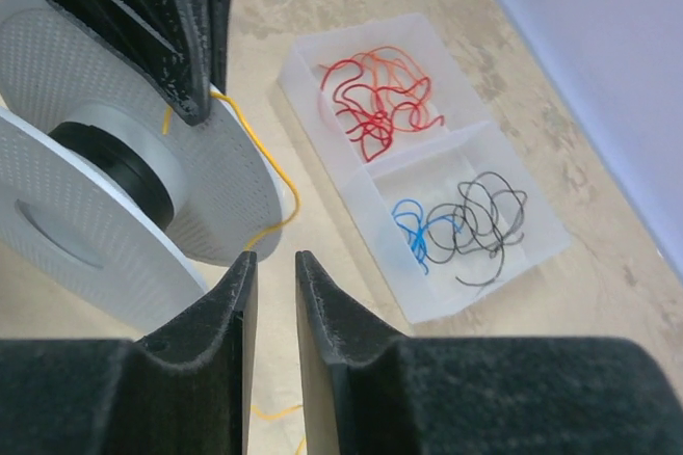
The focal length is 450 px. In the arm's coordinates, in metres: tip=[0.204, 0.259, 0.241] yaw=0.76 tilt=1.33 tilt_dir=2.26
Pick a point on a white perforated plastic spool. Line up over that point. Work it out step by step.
White perforated plastic spool: at (56, 71)
Where the gripper would land: (200, 350)
Error right in the image: about -0.097 m
Error up in the image: about 0.106 m
Image right, in the arm's axes = (cos(yaw), sin(yaw)) = (cos(0.76), sin(0.76)) = (0.725, 0.689)
Image up, in the arm's axes = (-sin(yaw), cos(yaw)) = (-0.689, 0.725)
Move = error right * image right + error up * image up = -0.097 * (0.725, 0.689) + 0.106 * (-0.689, 0.725) = (-0.143, 0.010) m
New position = tip + move = (0.204, 0.259) + (-0.143, 0.010) = (0.061, 0.269) m
Length of the move = sqrt((-0.143)^2 + 0.010^2) = 0.143 m
Already lined up (within 0.02 m)? 0.143 >= 0.02, so no
